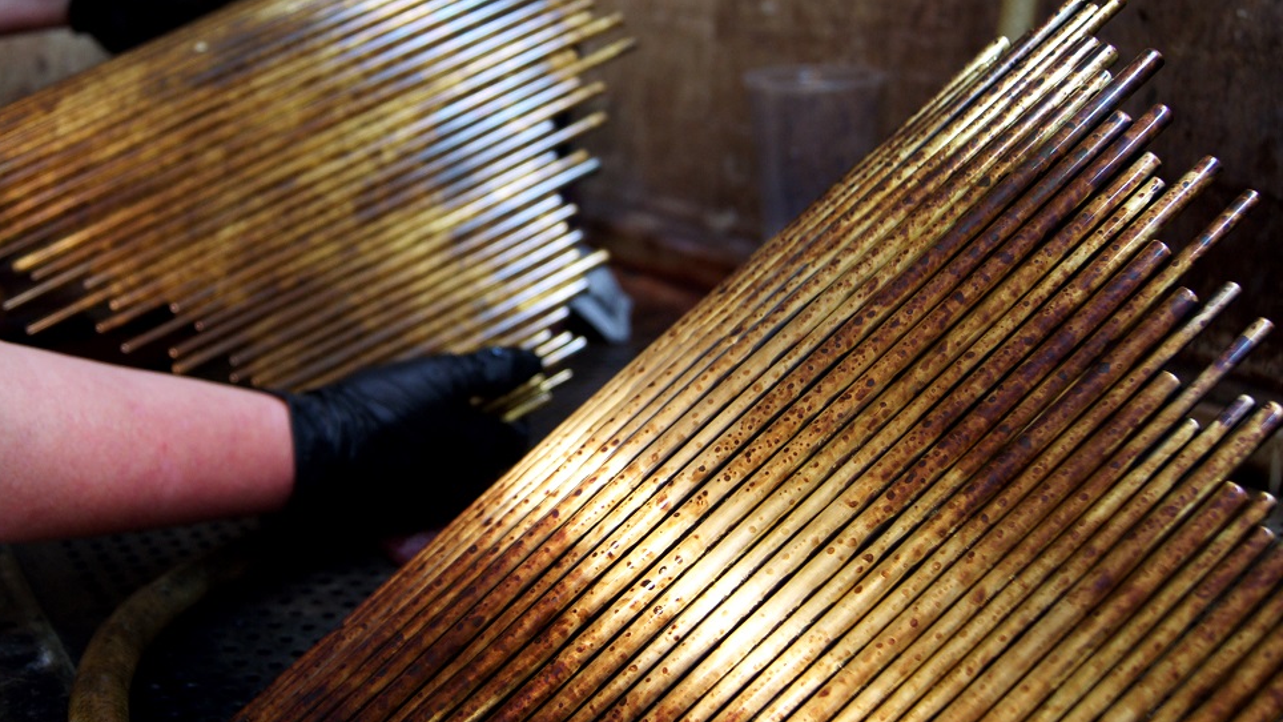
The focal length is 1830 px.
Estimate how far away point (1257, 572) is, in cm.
74.2
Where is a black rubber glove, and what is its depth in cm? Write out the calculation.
Pixel: (406, 438)
Endpoints: (298, 480), (538, 370)
Size in the image = sqrt((538 - 298)^2 + (480 - 370)^2) = 264 px
Actual size ≈ 15.6 cm
Depth = focal length * actual size / size in the image = 1830 * 15.6 / 264 = 108.1 cm
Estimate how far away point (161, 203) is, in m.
1.224
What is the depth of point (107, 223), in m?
1.225
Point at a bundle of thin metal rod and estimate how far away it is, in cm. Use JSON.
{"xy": [320, 160], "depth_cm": 121.9}
